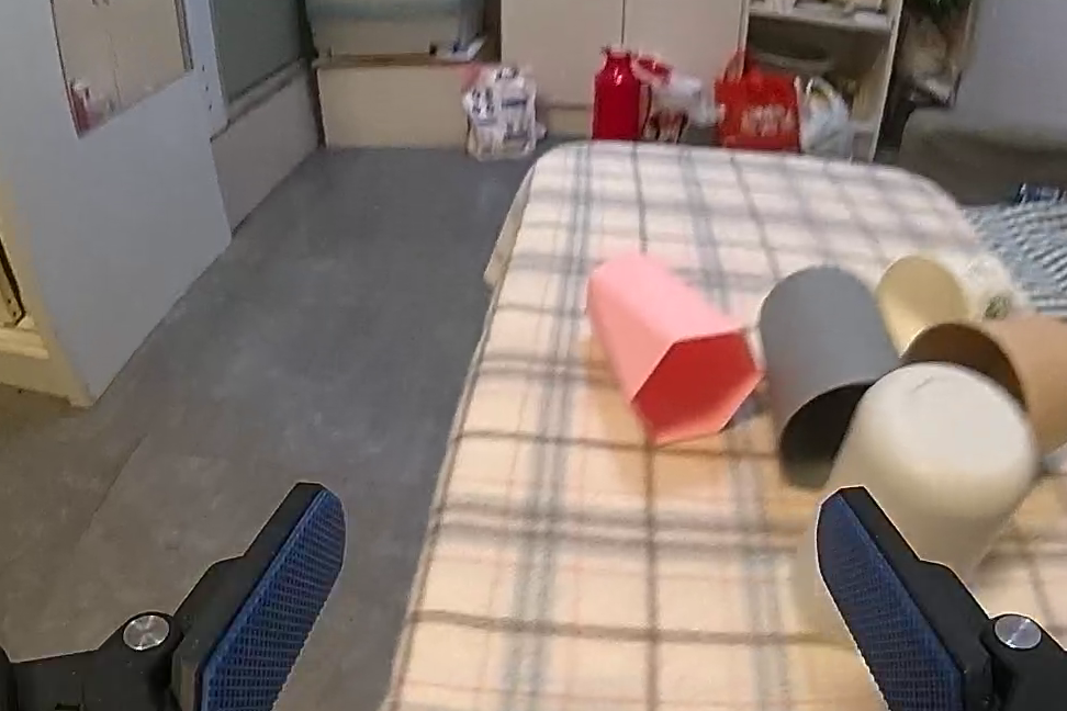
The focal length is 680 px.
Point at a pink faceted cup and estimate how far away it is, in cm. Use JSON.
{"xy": [669, 354], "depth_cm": 29.2}
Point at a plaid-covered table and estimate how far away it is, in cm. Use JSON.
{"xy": [660, 657], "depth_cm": 23.0}
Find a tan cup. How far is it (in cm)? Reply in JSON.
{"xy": [1031, 367], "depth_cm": 24.9}
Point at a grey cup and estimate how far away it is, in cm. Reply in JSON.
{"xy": [817, 367], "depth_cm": 28.0}
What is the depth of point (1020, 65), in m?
1.551
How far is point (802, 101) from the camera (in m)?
1.799
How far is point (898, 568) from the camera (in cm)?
8.3
